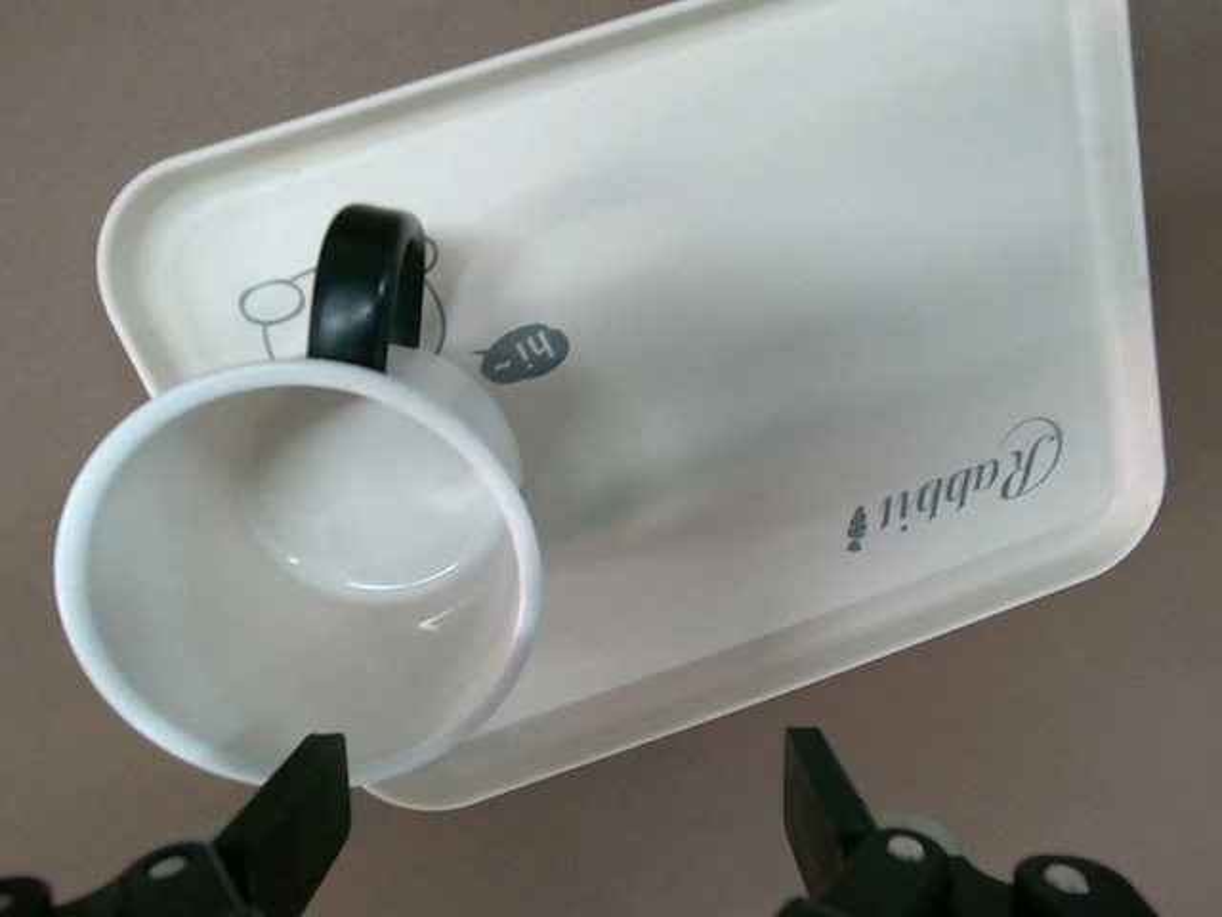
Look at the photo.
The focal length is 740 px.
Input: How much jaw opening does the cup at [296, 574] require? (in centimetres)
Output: 12.0
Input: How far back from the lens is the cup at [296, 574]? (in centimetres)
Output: 23.3
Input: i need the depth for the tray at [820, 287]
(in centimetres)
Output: 23.9
